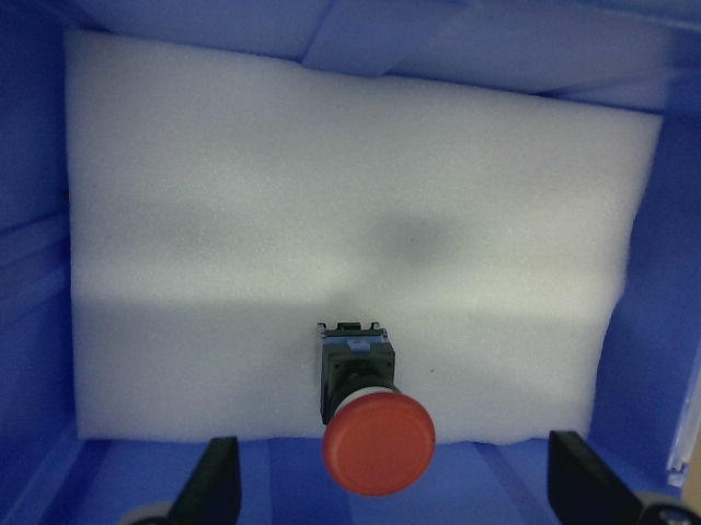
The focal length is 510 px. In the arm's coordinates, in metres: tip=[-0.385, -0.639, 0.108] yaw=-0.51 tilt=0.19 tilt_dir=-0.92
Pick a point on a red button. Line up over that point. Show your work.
Red button: at (380, 438)
Where the gripper would land: (384, 434)
Gap right in the image ~ -0.002 m
Gap up in the image ~ -0.001 m
Image right, in the arm's axes = (cos(yaw), sin(yaw)) = (cos(-0.51), sin(-0.51)) = (0.873, -0.488)
Image up, in the arm's axes = (-sin(yaw), cos(yaw)) = (0.488, 0.873)
Move = gap right * image right + gap up * image up = -0.002 * (0.873, -0.488) + (-0.001) * (0.488, 0.873) = (-0.002, 0.000) m
New position = tip + move = (-0.385, -0.639) + (-0.002, 0.000) = (-0.387, -0.639) m
Distance to move = sqrt((-0.002)**2 + 0.000**2) = 0.002 m
Lined up already (within 0.02 m)? 0.002 < 0.02, so yes
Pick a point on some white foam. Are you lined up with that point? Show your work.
White foam: at (259, 199)
Where the gripper would land: (384, 434)
Gap right in the image ~ -0.037 m
Gap up in the image ~ 0.074 m
Image right, in the arm's axes = (cos(yaw), sin(yaw)) = (cos(-0.51), sin(-0.51)) = (0.873, -0.488)
Image up, in the arm's axes = (-sin(yaw), cos(yaw)) = (0.488, 0.873)
Move = gap right * image right + gap up * image up = -0.037 * (0.873, -0.488) + 0.074 * (0.488, 0.873) = (0.004, 0.083) m
New position = tip + move = (-0.385, -0.639) + (0.004, 0.083) = (-0.381, -0.556) m
Distance to move = sqrt(0.004**2 + 0.083**2) = 0.083 m
Lined up (within 0.02 m)? 0.083 >= 0.02, so no
